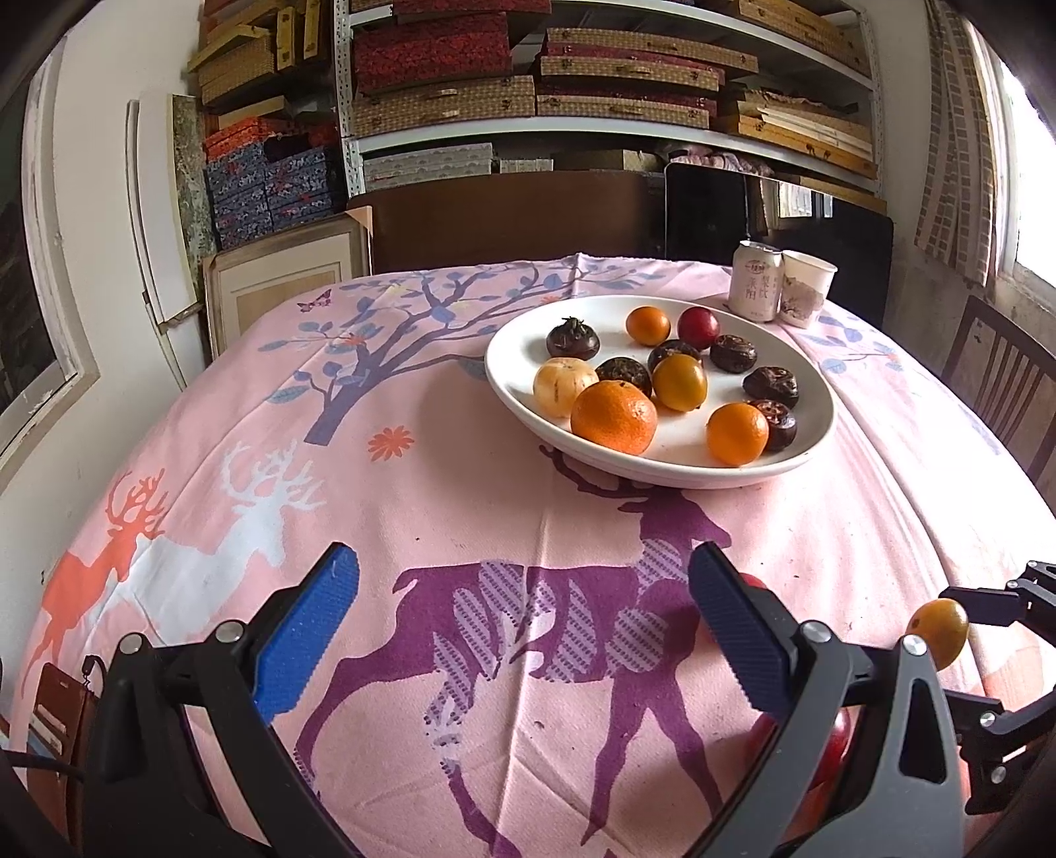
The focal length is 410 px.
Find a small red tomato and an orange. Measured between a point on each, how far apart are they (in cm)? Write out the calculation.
Small red tomato: pixel (698, 326), depth ~ 31.6 cm
Orange: pixel (614, 415), depth ~ 19.8 cm
Offset across the image ~ 13.4 cm
Depth offset = 31.6 - 19.8 = 11.8 cm
Total distance = sqrt(offset across the image**2 + depth offset**2) = sqrt(13.4**2 + 11.8**2) = 17.9 cm
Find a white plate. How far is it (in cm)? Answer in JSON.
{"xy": [599, 311], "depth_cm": 36.4}
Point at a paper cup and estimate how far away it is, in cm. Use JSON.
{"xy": [808, 275], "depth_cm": 35.3}
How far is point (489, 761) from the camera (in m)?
0.11
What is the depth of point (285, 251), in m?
1.00
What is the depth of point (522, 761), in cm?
11.0
